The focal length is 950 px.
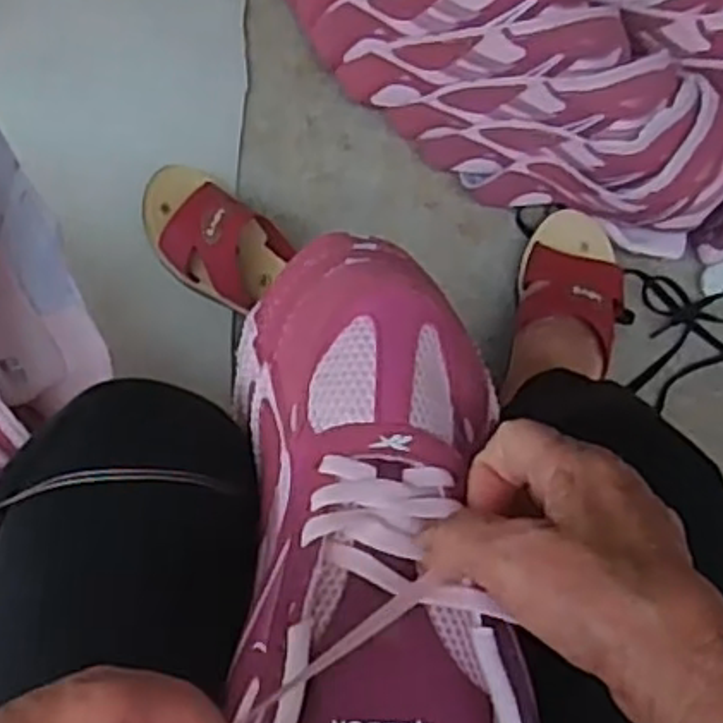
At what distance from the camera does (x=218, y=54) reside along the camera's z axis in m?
0.894

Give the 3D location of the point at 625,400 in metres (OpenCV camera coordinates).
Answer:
(0.149, 0.022, 0.538)

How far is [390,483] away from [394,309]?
69mm

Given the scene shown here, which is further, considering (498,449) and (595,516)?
(498,449)

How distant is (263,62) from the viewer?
0.897 m

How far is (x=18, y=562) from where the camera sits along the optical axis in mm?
375

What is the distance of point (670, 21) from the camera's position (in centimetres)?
79.7

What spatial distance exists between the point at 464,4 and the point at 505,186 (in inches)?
6.18

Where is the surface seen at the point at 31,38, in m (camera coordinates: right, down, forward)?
(-0.306, -0.300, 0.879)

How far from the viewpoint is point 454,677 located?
32.9cm

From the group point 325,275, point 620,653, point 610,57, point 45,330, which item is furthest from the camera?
point 610,57

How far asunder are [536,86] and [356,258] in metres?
0.426

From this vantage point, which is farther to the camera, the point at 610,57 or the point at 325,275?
the point at 610,57

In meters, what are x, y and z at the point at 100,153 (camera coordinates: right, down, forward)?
(-0.240, -0.191, 0.872)

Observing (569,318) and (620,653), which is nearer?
(620,653)

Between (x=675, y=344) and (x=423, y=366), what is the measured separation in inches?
21.06

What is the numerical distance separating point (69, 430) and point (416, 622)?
16.0 centimetres

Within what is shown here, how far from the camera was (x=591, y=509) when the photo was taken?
0.299 meters

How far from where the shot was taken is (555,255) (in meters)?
0.840

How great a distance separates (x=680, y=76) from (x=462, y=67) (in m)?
0.173

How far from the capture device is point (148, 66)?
2.928ft

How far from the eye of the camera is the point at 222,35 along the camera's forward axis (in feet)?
2.934

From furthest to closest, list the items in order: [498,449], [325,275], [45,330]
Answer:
1. [45,330]
2. [325,275]
3. [498,449]
